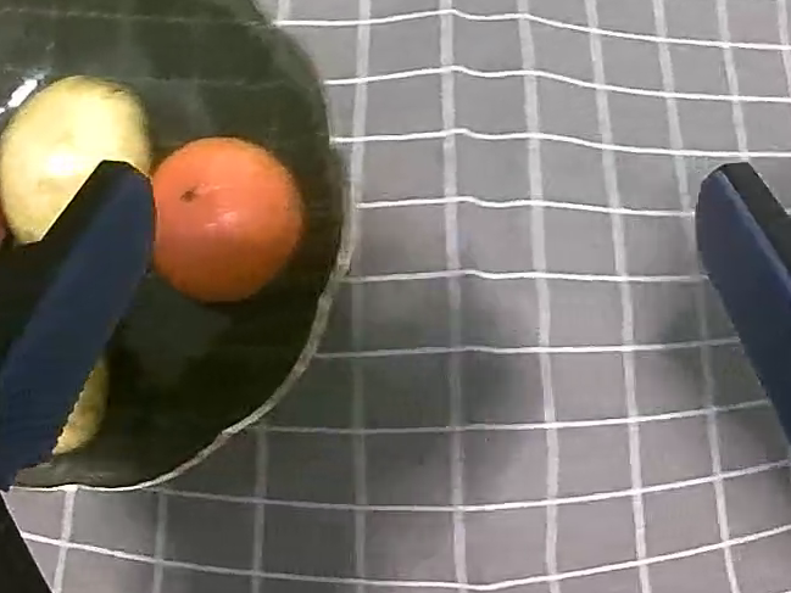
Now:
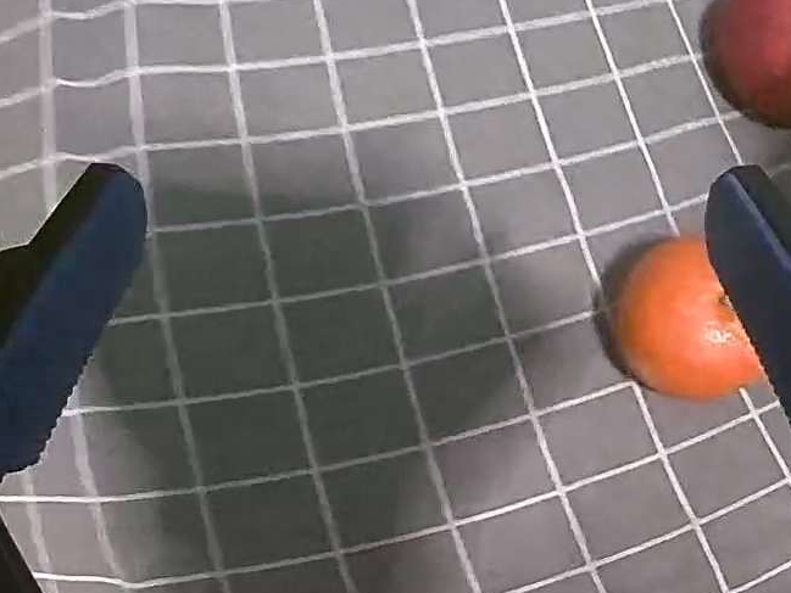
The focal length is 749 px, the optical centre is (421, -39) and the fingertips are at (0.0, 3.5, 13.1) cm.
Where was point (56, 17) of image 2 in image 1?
[458, 70]
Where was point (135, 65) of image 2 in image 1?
[535, 129]
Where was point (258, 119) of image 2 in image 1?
[626, 194]
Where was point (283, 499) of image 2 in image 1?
[610, 515]
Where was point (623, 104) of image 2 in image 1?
out of view
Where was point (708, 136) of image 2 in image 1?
out of view
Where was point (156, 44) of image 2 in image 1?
[550, 114]
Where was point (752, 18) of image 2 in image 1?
out of view
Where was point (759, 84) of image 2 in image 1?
out of view
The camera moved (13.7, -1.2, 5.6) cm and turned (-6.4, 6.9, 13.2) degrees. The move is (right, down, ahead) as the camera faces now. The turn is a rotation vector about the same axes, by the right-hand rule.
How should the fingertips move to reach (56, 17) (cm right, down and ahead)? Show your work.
Same point in image 1: (458, 70)
Lens distortion: too large to triangulate
Estimated depth ≈ 29.0 cm
Right of the camera ≈ -15.5 cm
Down from the camera ≈ 2.4 cm
Offset = (right, down, depth) - fingertips = (-15.5, 2.4, 29.0) - (0.0, 3.5, 13.1) = (-15.5, -1.1, 15.9) cm
Between the fingers? no
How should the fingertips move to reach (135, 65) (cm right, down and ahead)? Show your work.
Same point in image 1: (535, 129)
Lens distortion: too large to triangulate
Estimated depth ≈ 28.3 cm
Right of the camera ≈ -11.5 cm
Down from the camera ≈ 4.2 cm
Offset = (right, down, depth) - fingertips = (-11.5, 4.2, 28.3) - (0.0, 3.5, 13.1) = (-11.5, 0.7, 15.2) cm
Between the fingers? no
